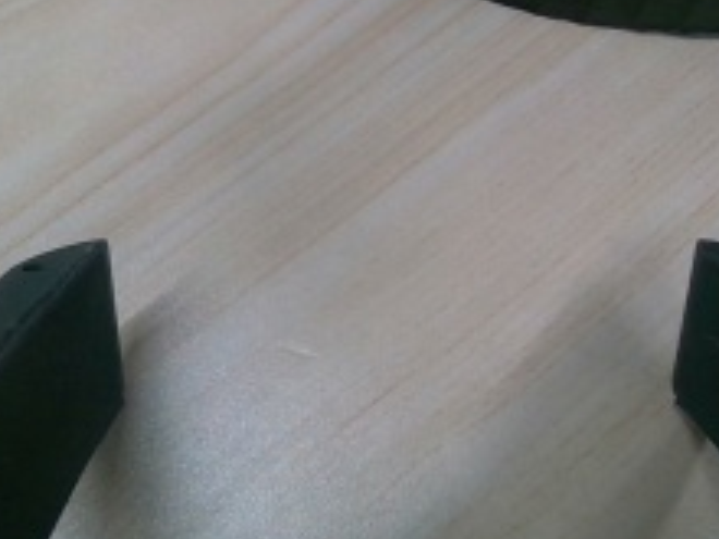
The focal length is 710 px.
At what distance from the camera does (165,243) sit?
11.2 centimetres

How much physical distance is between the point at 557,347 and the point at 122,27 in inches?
3.83

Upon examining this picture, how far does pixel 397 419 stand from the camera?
101 mm

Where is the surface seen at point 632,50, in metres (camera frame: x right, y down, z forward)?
(0.051, -0.041, 0.134)

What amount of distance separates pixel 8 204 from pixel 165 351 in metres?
0.04

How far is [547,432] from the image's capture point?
0.333 ft

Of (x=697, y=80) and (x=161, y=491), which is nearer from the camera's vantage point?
(x=161, y=491)

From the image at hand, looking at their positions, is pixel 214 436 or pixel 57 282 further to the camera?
pixel 214 436

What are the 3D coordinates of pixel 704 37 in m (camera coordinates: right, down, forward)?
(0.066, -0.044, 0.135)

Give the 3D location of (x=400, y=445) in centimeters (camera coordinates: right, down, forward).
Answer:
(0.5, 2.4, 10.0)

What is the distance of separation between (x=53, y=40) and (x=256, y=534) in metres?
0.10

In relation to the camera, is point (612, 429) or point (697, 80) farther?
point (697, 80)

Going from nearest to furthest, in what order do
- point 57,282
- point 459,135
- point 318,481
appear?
point 57,282 < point 318,481 < point 459,135

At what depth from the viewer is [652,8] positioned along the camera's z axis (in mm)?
129

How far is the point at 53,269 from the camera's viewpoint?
7.8 cm

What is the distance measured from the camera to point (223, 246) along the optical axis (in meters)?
0.11

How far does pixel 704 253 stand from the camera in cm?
8.6

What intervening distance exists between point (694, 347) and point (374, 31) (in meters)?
0.08

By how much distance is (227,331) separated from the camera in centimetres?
10.6

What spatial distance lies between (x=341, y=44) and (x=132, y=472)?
0.08 metres

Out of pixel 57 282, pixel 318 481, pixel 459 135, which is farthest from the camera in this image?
pixel 459 135

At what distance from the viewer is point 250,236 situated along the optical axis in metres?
0.11

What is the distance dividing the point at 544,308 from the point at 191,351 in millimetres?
54
